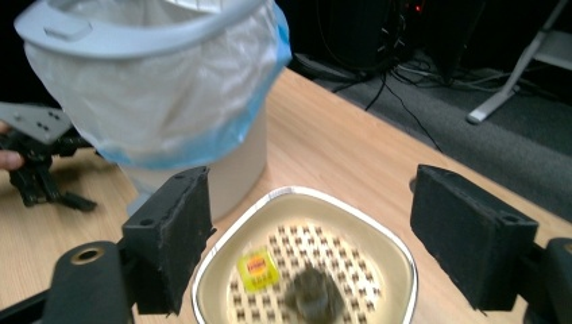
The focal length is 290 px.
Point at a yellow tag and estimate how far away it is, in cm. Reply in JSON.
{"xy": [256, 266], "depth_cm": 23.7}
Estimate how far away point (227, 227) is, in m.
0.383
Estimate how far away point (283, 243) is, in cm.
25.4
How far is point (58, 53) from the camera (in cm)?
21.3
